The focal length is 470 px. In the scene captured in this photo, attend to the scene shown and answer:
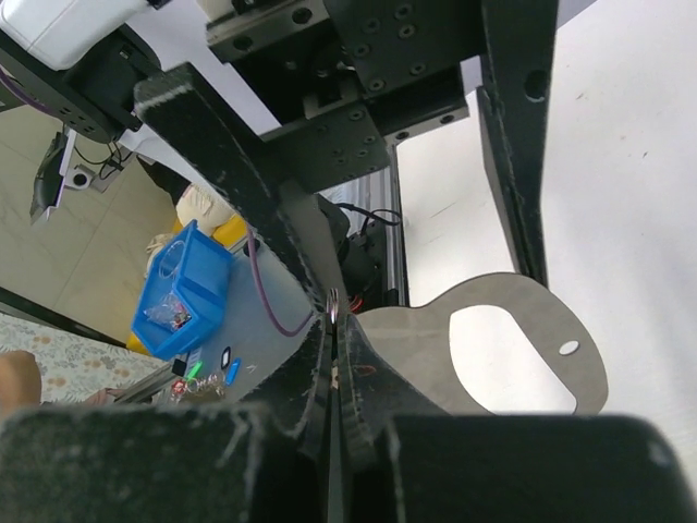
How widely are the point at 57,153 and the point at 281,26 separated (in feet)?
2.434

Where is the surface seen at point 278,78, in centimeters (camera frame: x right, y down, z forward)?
(-2.5, -6.6, 16.9)

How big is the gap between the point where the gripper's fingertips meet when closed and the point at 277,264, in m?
0.708

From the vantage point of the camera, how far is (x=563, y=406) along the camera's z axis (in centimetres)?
36.2

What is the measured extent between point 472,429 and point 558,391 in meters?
0.383

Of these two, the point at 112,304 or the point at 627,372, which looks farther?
the point at 112,304

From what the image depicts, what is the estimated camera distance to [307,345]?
11.1 centimetres

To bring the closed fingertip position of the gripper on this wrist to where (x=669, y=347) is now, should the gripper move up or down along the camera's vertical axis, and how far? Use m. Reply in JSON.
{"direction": "down", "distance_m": 0.041}

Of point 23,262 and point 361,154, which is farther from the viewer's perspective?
point 23,262

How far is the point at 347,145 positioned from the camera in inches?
7.57

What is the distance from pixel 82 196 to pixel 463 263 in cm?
286.7

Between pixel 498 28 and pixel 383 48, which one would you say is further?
pixel 383 48

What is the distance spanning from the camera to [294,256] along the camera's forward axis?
0.172m

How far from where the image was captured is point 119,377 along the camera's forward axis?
2.401 m

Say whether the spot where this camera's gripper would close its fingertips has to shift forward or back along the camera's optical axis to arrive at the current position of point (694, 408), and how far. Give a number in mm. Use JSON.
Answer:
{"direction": "forward", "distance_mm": 155}

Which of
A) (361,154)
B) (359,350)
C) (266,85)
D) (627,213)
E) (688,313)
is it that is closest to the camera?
(359,350)

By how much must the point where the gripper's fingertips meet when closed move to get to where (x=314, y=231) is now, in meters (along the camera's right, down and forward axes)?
(-0.011, -0.032, 0.046)

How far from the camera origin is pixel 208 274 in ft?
3.002

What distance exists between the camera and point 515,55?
0.133 meters

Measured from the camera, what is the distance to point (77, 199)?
9.019 feet

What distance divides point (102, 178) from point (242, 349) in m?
0.433

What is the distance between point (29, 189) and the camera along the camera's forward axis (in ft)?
8.431

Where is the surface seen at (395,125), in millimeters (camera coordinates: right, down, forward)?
(20, -57, 197)

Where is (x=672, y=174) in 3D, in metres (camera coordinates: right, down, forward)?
(0.276, -0.074, 0.402)

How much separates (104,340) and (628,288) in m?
2.748

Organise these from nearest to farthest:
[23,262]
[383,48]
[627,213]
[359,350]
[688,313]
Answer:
[359,350] → [383,48] → [688,313] → [627,213] → [23,262]

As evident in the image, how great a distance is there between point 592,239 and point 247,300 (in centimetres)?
59.4
